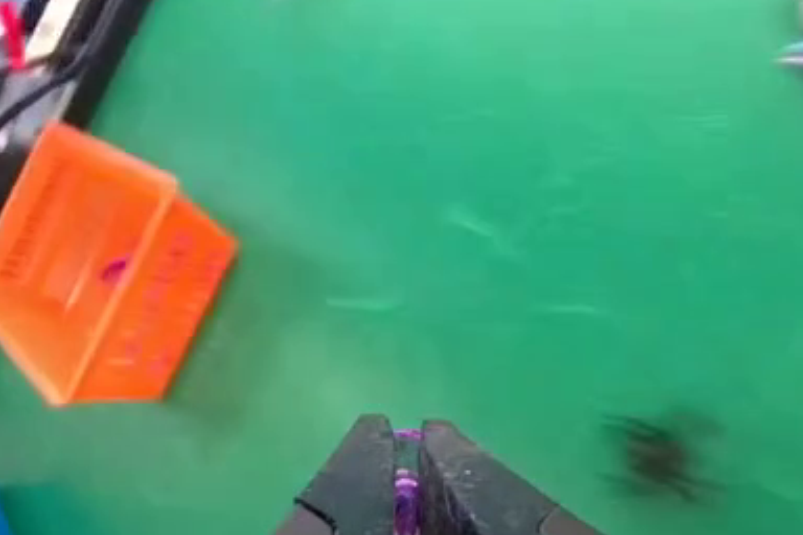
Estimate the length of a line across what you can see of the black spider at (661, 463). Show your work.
Real span ≈ 2.1 cm
Opposite edges: (660, 419), (663, 492)
Apparent span = √((663 - 660)² + (492 - 419)²) = 73 px
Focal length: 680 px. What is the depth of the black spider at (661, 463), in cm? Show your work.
Distance from the camera = focal length · real span / apparent span = 680 · 2.1 / 73 = 19.6 cm
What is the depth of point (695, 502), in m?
0.19
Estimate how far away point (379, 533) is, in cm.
6.9
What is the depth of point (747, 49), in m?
0.22
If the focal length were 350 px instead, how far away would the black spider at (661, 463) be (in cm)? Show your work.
Distance from the camera = focal length · real span / apparent span = 350 · 2.1 / 73 = 10.1 cm
